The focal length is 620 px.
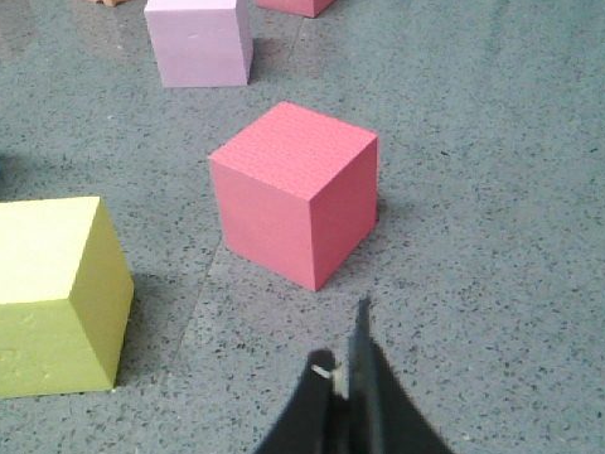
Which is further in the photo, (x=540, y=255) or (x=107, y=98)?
(x=107, y=98)

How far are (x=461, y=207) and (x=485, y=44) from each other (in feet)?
0.678

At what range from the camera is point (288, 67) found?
1.596 feet

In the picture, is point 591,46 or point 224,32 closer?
point 224,32

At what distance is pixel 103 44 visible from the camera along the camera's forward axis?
527 millimetres

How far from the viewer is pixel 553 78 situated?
1.489ft

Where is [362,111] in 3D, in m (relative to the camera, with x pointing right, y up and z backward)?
(0.042, 0.081, -0.434)

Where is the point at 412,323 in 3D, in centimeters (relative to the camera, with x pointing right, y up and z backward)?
(5.3, -4.6, -29.5)

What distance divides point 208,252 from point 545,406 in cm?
18.3

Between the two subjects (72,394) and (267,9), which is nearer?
(72,394)

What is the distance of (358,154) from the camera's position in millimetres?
296

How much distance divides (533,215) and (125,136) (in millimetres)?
267

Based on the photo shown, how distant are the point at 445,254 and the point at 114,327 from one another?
0.554ft

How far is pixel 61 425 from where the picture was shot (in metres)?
0.268

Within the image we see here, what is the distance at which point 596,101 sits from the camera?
0.429 m

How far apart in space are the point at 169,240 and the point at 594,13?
421mm

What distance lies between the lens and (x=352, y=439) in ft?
0.319

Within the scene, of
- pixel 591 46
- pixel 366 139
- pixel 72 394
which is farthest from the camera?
pixel 591 46

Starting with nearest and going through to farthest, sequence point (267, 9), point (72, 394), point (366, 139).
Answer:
point (72, 394), point (366, 139), point (267, 9)

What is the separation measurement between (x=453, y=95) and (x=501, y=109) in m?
0.036

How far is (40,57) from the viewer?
20.27 inches

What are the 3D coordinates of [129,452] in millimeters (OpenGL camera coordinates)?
(-70, -91, -257)

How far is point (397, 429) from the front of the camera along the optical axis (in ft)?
0.273
